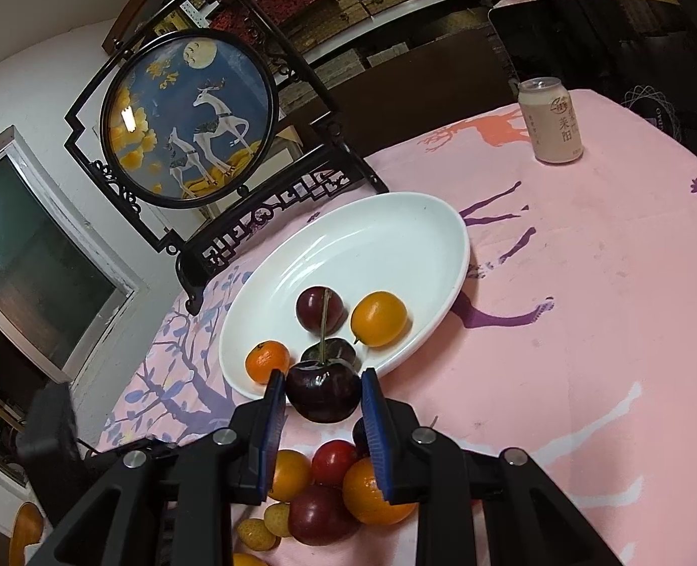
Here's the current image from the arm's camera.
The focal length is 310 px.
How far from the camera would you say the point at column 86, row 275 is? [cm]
~102.3 cm
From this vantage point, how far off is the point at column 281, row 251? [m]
~0.376 m
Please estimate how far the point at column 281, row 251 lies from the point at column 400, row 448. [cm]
~33.0 cm
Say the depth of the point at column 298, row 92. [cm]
~105.1 cm
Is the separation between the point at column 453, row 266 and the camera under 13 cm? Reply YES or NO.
NO
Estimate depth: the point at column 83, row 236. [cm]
~98.3 cm
